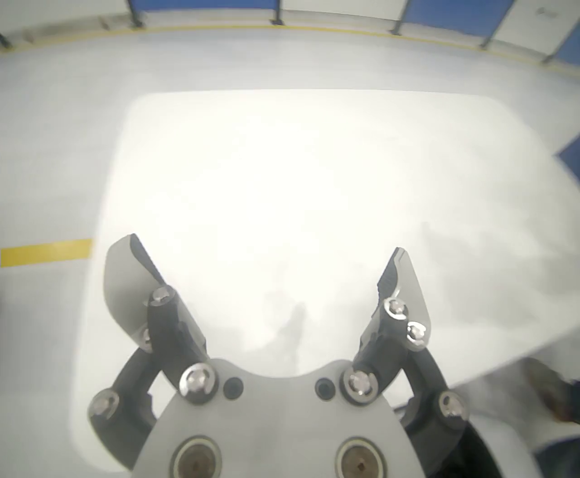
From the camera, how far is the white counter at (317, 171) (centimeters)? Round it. 38 centimeters or so.
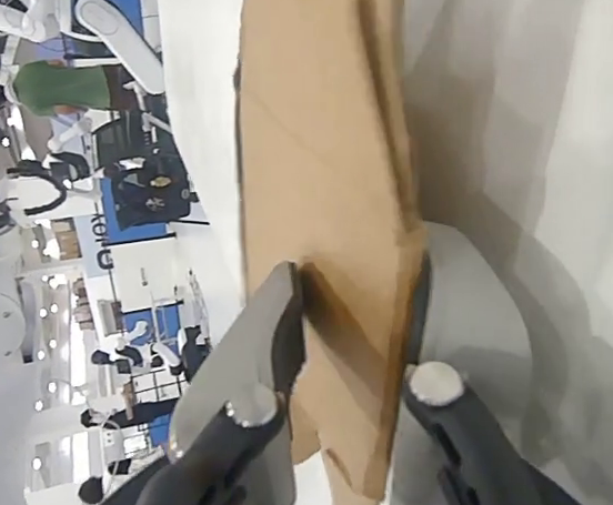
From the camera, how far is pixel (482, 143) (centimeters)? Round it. 11 centimeters or so.
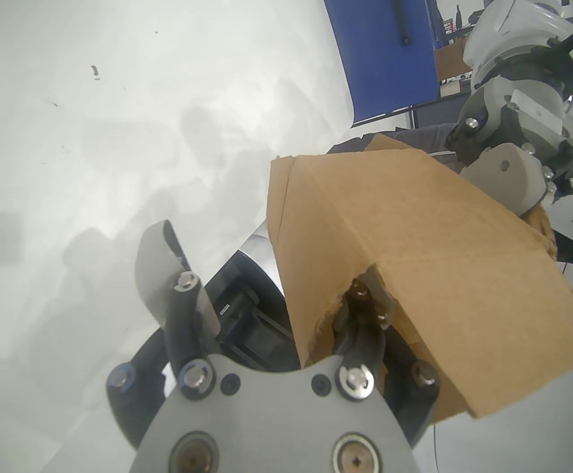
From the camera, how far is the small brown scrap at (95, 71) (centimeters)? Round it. 16 centimeters or so.
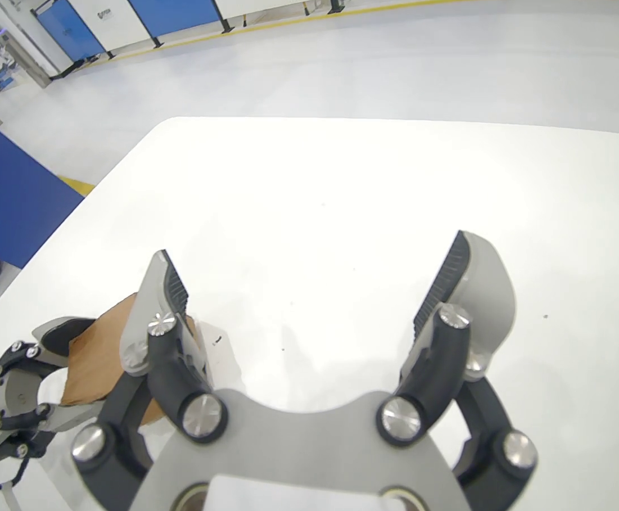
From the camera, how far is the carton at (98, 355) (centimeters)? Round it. 22 centimeters or so.
